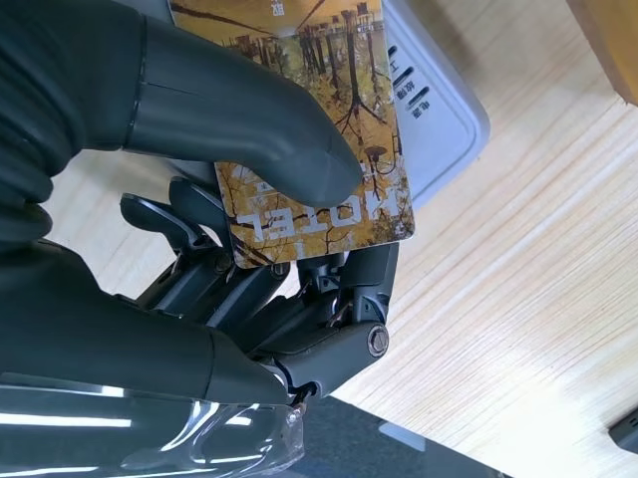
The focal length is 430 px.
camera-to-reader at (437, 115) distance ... 5.3 in
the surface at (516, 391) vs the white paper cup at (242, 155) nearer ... not found
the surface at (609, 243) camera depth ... 8.4 in
